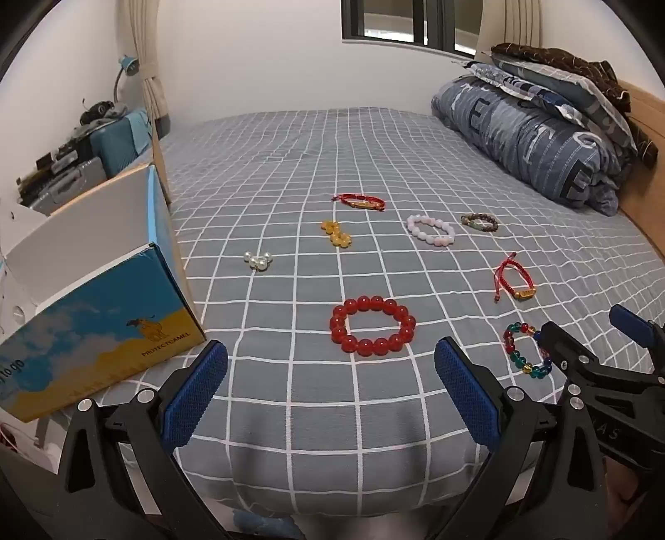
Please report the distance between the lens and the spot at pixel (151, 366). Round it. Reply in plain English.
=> 19 cm or so.
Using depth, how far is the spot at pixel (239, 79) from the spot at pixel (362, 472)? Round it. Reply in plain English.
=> About 144 cm apart.
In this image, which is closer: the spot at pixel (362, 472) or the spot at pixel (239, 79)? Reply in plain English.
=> That's the spot at pixel (362, 472).
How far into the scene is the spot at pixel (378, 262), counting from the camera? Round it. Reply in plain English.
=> Around 30 cm.
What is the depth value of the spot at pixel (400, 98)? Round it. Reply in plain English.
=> 102 cm, roughly.
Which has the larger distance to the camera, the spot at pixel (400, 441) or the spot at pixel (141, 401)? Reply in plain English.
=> Looks like the spot at pixel (400, 441).
